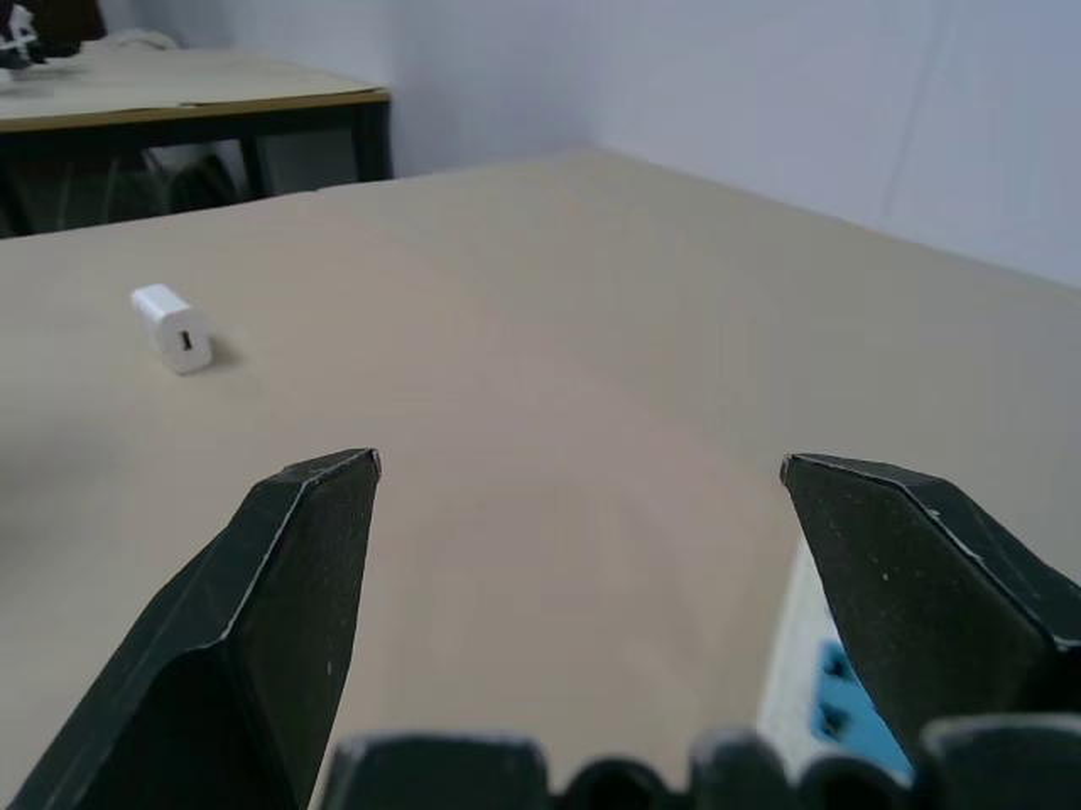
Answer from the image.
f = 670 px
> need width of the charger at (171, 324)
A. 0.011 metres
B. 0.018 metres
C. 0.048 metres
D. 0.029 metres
D. 0.029 metres
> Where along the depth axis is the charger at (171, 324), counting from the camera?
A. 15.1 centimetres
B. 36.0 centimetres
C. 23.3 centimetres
B. 36.0 centimetres
